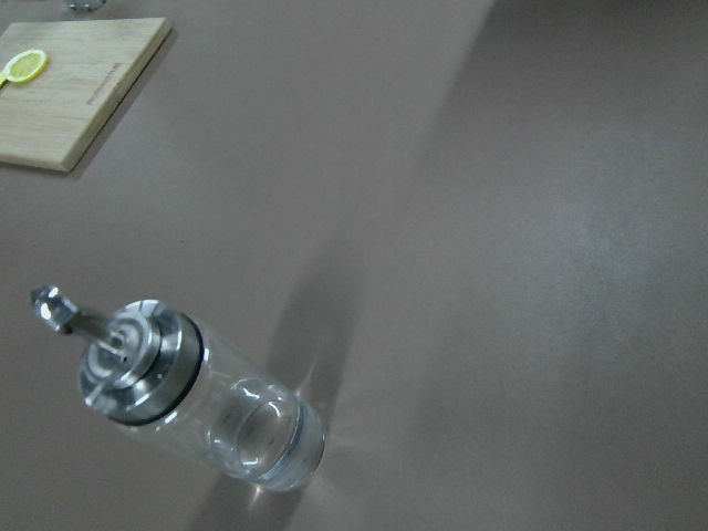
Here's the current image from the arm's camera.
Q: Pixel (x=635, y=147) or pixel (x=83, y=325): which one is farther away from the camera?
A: pixel (x=635, y=147)
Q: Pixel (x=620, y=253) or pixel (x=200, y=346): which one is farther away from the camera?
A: pixel (x=620, y=253)
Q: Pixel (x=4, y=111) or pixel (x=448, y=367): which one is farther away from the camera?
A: pixel (x=4, y=111)
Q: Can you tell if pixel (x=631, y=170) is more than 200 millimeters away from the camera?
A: yes
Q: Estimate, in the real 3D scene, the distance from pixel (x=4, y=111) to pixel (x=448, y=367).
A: about 662 millimeters
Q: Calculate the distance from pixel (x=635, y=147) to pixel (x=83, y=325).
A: about 380 millimeters
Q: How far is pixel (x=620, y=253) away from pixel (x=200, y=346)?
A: about 277 millimeters
